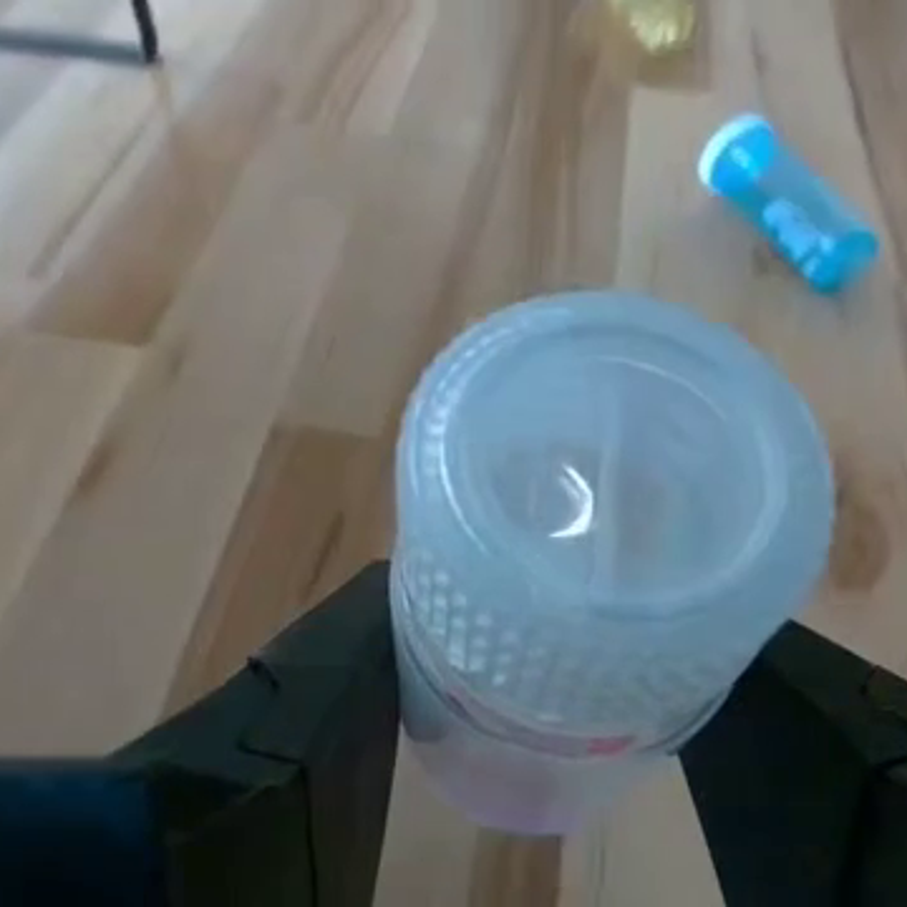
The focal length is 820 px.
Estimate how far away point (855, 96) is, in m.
0.332
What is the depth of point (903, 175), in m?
0.301
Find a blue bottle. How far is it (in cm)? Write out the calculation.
Location: (815, 230)
Edge pixels: (717, 134), (858, 275)
Size in the image = √((858 − 717)² + (275 − 134)²) = 199 px
True size ≈ 6.6 cm
Distance from the camera = focal length × true size ÷ size in the image = 820 × 6.6 ÷ 199 = 27.2 cm
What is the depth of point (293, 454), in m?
0.218
